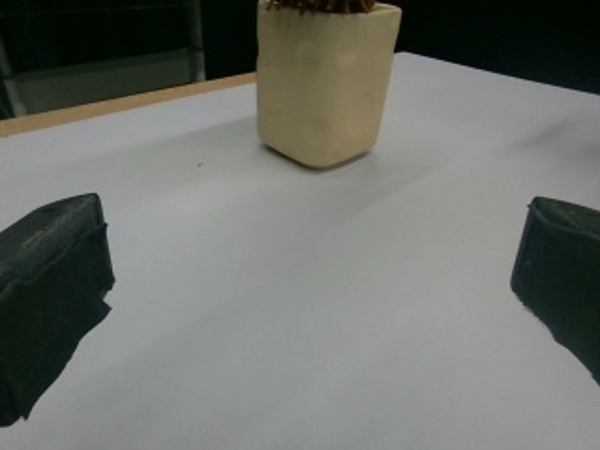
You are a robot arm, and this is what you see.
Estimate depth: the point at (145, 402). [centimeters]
About 15.1 centimeters from the camera.
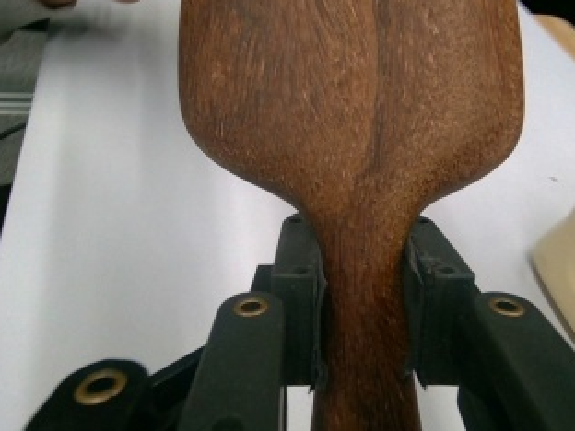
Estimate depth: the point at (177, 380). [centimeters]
About 6.3 centimeters from the camera.
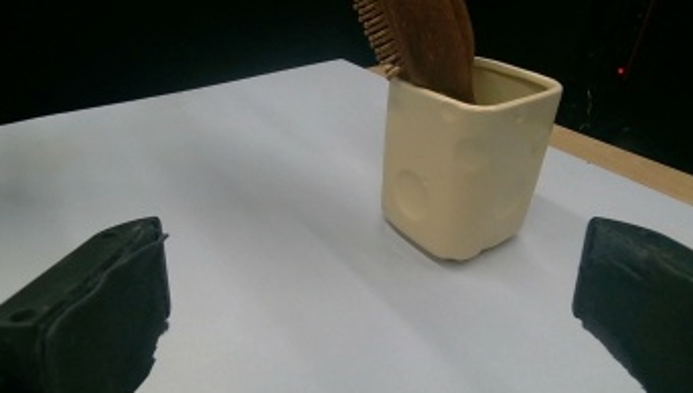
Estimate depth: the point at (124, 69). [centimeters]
About 69.8 centimeters from the camera.
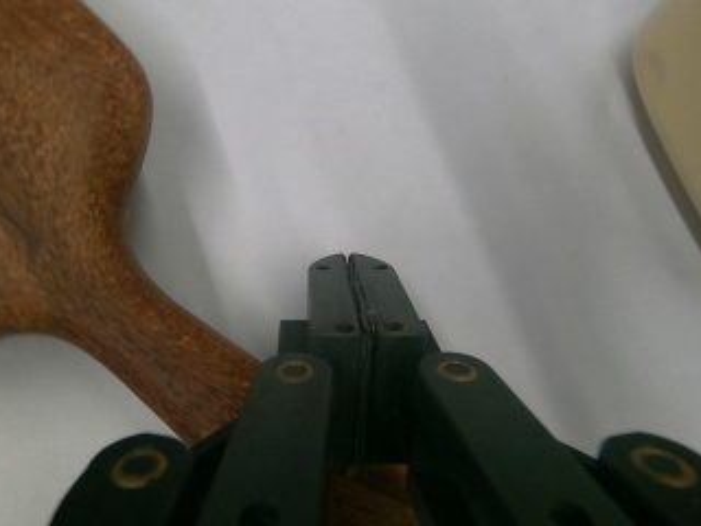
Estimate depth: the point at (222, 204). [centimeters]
About 11.7 centimeters from the camera.
